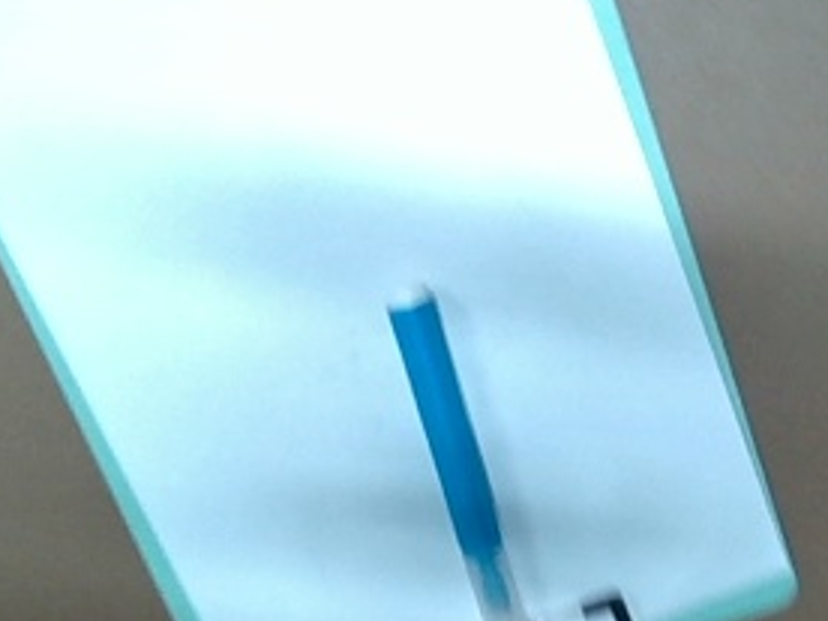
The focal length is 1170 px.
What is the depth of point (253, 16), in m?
0.373
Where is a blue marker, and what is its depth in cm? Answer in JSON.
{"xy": [415, 316], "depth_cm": 38.9}
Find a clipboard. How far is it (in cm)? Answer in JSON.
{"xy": [304, 73], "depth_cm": 37.8}
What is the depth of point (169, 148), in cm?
38.4
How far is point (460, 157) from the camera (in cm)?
38.7
